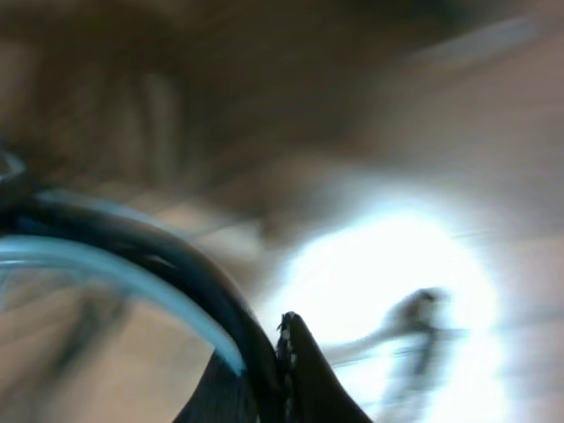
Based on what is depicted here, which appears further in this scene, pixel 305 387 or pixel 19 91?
pixel 19 91

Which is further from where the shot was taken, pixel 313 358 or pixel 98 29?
pixel 98 29

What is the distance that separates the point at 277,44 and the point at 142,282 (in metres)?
0.08

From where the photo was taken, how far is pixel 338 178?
0.363 ft

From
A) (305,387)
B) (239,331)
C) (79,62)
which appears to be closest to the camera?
(305,387)

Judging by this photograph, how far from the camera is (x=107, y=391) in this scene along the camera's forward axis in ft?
0.47

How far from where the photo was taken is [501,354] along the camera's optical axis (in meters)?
0.13

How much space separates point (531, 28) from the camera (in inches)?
3.66

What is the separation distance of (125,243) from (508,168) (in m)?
0.11

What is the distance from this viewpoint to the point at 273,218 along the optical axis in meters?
0.12

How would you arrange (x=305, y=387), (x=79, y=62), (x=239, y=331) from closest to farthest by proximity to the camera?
(x=305, y=387)
(x=239, y=331)
(x=79, y=62)

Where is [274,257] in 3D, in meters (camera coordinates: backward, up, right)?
(-0.122, -0.015, -0.002)

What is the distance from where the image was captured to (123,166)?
0.11m

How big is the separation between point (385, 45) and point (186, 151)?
0.197 feet

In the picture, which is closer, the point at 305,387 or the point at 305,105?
the point at 305,387

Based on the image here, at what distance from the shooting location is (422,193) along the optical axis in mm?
110

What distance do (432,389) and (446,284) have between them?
0.135 ft

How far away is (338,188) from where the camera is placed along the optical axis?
0.366 feet

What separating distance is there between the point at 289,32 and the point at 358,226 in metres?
0.06

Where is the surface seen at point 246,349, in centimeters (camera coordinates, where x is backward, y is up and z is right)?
(-7.9, -2.8, -0.7)

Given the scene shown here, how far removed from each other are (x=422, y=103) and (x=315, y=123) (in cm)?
2.8

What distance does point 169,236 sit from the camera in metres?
0.12

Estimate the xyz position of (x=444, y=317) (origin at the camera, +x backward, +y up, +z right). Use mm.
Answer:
(-124, -33, 50)
